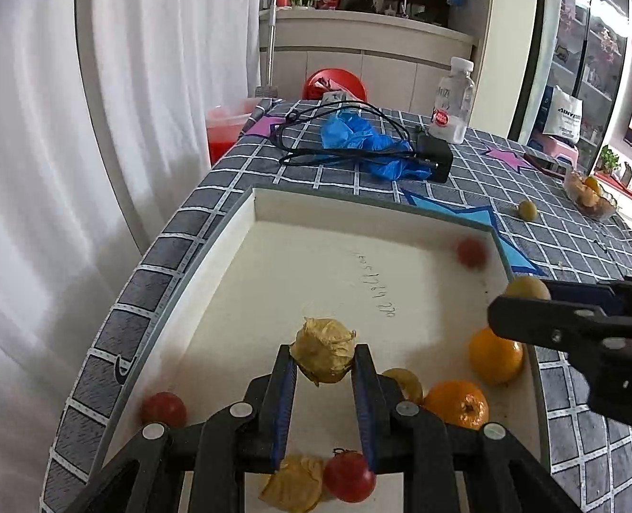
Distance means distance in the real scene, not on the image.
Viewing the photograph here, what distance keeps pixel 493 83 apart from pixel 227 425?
1694 mm

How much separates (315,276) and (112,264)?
0.536m

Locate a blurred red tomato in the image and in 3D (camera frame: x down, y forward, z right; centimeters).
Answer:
(471, 251), at (-0.6, 21.8, 12.8)

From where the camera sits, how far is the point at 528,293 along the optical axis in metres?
0.101

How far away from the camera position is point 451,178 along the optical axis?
34.8cm

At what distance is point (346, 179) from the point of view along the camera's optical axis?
319 millimetres

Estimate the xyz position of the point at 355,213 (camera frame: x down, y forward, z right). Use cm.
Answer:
(-3.5, 23.4, 3.2)

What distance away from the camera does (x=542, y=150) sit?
1.309m

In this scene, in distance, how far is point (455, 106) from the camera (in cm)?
41.4

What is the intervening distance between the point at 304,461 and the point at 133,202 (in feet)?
2.186

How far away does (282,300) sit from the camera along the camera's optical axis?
0.191 meters

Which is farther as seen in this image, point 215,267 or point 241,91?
point 241,91

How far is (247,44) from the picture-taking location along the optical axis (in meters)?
1.172

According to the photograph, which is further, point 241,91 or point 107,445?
point 241,91

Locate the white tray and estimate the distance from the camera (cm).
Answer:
(253, 227), 24.6 cm

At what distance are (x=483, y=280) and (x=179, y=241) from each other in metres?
0.252

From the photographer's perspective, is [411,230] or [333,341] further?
[411,230]

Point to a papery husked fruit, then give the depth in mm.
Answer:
(324, 353), 103 mm

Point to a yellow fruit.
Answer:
(405, 382)

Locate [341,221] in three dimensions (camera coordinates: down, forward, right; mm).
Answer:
(-29, 239, 21)

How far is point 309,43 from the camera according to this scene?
1.215 m
